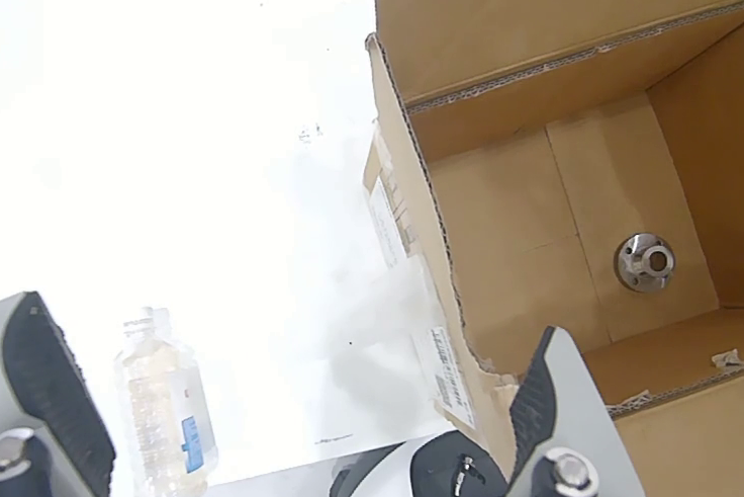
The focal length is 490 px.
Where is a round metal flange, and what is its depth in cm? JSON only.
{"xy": [644, 260], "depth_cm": 43.6}
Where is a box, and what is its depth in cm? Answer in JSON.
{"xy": [594, 49], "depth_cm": 31.1}
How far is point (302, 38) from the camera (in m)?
0.476
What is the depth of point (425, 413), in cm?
47.2
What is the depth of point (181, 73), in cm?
48.0
